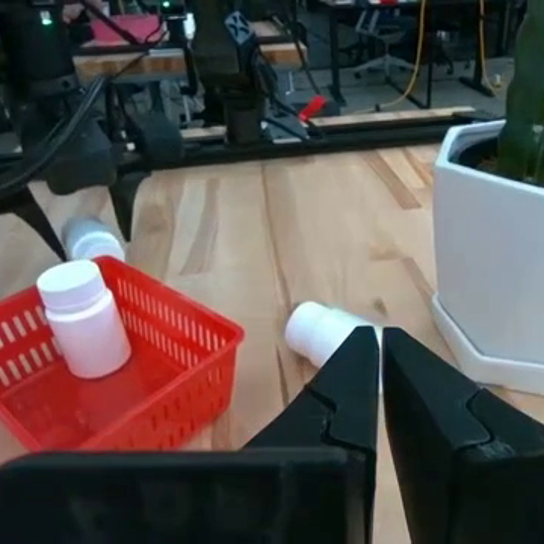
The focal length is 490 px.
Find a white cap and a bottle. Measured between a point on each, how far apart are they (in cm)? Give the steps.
White cap: at (70, 286), depth ≈ 29.2 cm
Bottle: at (83, 319), depth ≈ 29.8 cm
Offset across the image ≈ 2.1 cm
Depth offset = 29.8 − 29.2 = 0.6 cm
Distance = √(offset across the image² + depth offset²) = √(2.1² + 0.6²) = 2.2 cm
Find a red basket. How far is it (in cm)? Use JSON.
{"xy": [141, 408], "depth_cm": 22.9}
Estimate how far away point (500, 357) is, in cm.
29.7
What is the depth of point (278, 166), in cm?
65.8
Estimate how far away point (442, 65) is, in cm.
441.8
